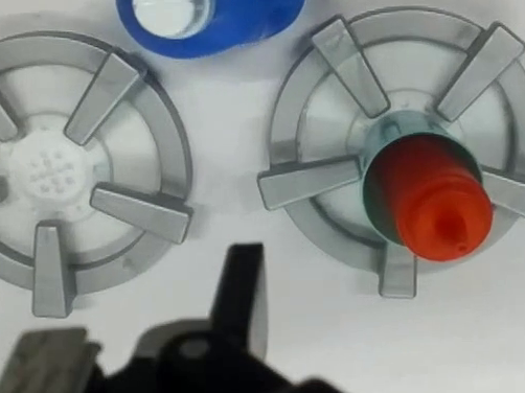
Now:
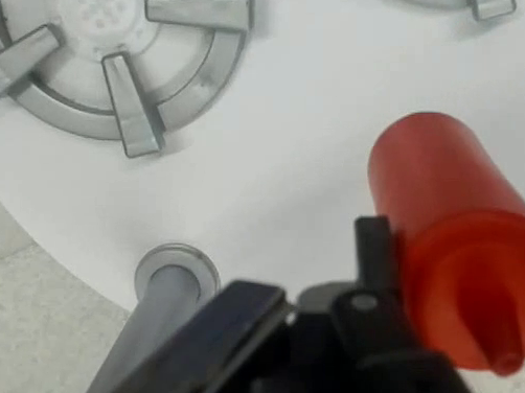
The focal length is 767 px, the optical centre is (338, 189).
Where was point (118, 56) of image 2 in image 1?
[52, 227]
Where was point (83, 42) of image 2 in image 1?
[23, 199]
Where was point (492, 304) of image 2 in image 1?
moved
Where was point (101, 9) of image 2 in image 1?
[50, 177]
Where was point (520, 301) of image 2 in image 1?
moved
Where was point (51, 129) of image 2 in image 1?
out of view
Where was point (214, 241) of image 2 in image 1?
hidden
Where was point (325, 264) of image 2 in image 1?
out of view
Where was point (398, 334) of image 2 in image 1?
on the gripper
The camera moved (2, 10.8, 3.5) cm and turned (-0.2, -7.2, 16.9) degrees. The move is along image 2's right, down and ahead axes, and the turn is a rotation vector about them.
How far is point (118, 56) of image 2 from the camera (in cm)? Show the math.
Same point in image 1: (52, 227)
Lens distortion: small
Corrected for the turn = (52, 227) rotated by (0.2, 7.2, -16.9) degrees = (178, 288)
Parallax in y = 288 − 56 = 232 px
Pixels from centre = 288 − 189 = 99 px
Depth = (focal length × move down − pixels from centre × move ahead) / parallax = (767 × 10.8 − 99 × 3.5) / 232 = (8283.6 − 346.5) / 232 = 7937.1 / 232 = 34.2 cm
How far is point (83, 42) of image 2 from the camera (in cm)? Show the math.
Same point in image 1: (23, 199)
Lens distortion: small
Corrected for the turn = (23, 199) rotated by (0.2, 7.2, -16.9) degrees = (145, 270)
Parallax in y = 270 − 42 = 228 px
Pixels from centre = 270 − 189 = 81 px
Depth = (focal length × move down − pixels from centre × move ahead) / parallax = (767 × 10.8 − 81 × 3.5) / 228 = (8283.6 − 283.5) / 228 = 8000.1 / 228 = 35.1 cm
